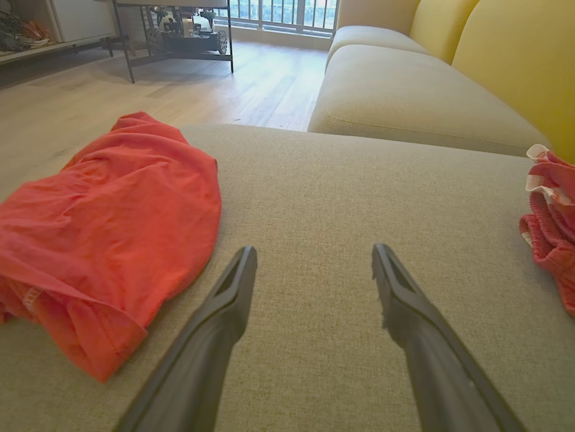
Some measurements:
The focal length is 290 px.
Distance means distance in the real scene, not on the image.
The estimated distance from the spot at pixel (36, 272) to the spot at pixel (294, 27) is 3284 mm.
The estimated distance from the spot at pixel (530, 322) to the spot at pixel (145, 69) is 2222 mm.
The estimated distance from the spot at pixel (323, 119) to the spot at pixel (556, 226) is 501 mm.
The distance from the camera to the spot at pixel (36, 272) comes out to 159 mm.
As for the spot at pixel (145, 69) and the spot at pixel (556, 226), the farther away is the spot at pixel (145, 69).
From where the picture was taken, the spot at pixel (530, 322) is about 191 mm away.
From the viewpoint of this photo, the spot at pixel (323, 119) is 638 mm away.
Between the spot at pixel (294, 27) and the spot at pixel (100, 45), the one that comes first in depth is the spot at pixel (100, 45).
